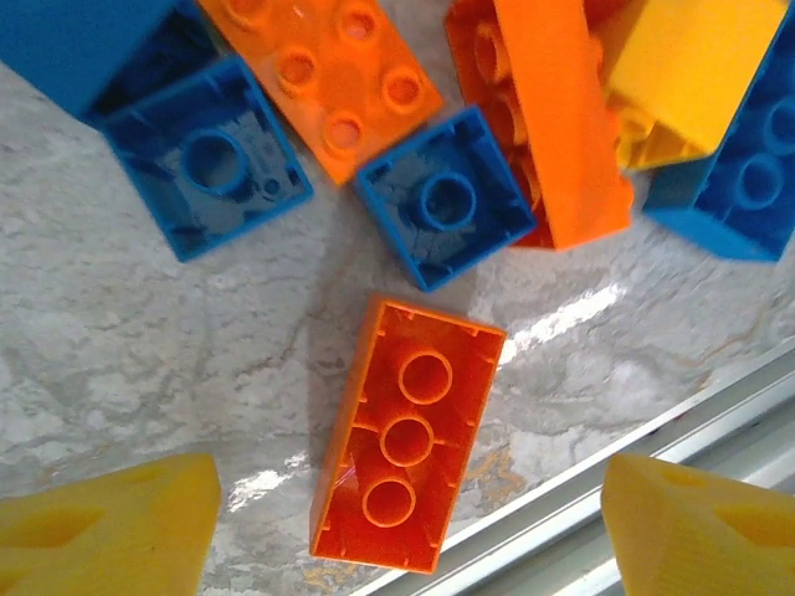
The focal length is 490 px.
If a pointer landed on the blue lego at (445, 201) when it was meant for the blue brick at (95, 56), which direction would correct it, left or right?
left
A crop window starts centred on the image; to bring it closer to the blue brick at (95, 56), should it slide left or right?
left
